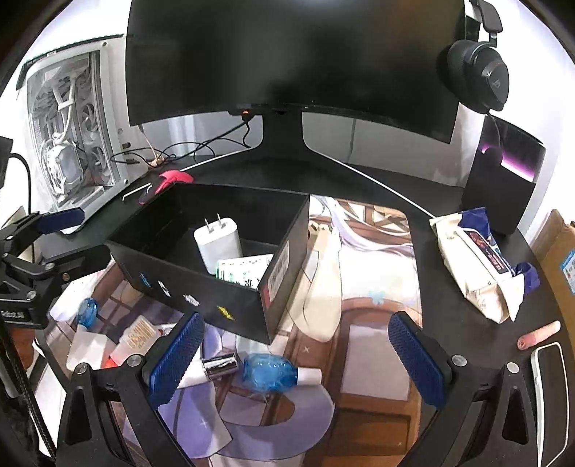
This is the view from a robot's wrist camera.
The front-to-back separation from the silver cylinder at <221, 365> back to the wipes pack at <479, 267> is 4.8 cm.
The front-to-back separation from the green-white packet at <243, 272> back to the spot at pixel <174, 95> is 11.3 cm.
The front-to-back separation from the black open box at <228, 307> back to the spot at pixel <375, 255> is 9.9 cm.
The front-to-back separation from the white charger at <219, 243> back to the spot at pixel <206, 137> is 38.3 cm.
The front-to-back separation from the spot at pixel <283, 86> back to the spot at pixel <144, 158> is 20.1 cm.
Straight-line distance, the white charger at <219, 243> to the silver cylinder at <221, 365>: 10.9 cm.
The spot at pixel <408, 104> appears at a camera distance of 22.8 cm.
